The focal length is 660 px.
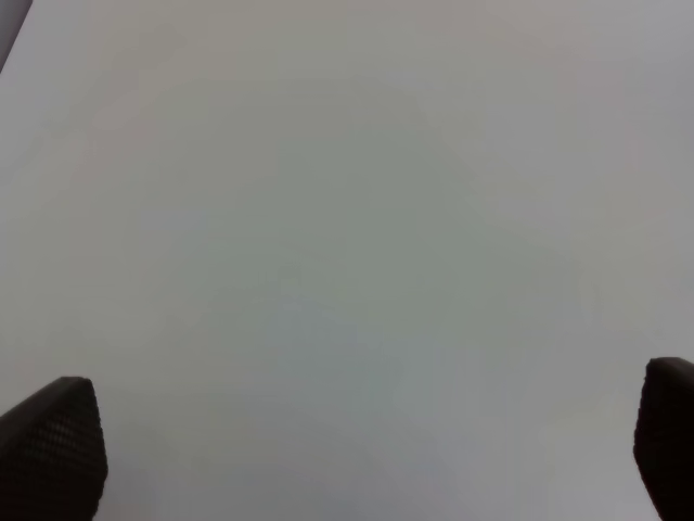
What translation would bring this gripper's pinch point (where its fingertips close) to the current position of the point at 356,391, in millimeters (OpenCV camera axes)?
(0, 46, 258)

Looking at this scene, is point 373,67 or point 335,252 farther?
point 373,67

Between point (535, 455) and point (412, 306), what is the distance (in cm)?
10.9

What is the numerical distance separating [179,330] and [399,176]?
0.182m

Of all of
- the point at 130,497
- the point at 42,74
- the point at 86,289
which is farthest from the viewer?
the point at 42,74

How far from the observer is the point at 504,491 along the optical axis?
1.153 feet

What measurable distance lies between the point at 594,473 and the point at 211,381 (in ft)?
0.707

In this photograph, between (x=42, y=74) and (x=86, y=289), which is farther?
(x=42, y=74)

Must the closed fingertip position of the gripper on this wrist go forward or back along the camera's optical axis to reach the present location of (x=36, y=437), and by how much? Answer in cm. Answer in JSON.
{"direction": "back", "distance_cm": 2.2}

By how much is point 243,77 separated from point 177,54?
5.7 cm

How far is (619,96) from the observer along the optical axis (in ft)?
1.671

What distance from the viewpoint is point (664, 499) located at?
11.2 cm

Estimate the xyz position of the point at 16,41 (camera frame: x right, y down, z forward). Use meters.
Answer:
(-0.258, -0.171, 0.516)

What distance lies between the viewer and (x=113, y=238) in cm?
42.5

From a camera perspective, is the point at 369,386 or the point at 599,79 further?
the point at 599,79

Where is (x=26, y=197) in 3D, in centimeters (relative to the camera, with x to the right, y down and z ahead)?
(-21.3, -4.3, 43.9)

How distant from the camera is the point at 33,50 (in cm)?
51.1

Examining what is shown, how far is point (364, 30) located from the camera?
538 millimetres

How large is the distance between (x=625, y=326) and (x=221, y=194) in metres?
0.271

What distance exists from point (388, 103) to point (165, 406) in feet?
0.888

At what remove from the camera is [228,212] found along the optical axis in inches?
17.28

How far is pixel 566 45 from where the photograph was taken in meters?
0.538

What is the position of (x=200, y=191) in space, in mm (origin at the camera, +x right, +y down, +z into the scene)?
(-101, -48, 447)

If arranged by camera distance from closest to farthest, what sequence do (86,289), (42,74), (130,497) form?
(130,497) → (86,289) → (42,74)

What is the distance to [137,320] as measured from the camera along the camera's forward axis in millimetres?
396

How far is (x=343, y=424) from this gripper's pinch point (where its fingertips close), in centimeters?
25.5

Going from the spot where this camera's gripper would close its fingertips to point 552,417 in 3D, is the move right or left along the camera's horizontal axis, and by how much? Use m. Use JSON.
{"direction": "right", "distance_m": 0.110}
